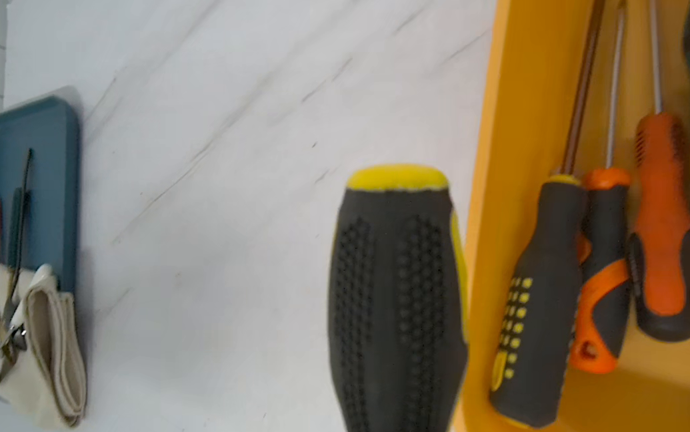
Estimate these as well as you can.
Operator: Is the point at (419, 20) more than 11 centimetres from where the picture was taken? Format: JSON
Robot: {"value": true}
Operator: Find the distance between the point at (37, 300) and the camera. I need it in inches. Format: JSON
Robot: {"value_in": 17.9}
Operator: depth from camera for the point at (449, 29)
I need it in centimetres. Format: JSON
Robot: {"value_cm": 24.6}
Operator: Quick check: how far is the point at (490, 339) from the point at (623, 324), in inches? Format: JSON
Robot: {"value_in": 2.1}
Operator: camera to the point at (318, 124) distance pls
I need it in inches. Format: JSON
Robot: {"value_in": 11.9}
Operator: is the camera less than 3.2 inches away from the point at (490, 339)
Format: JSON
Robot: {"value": false}
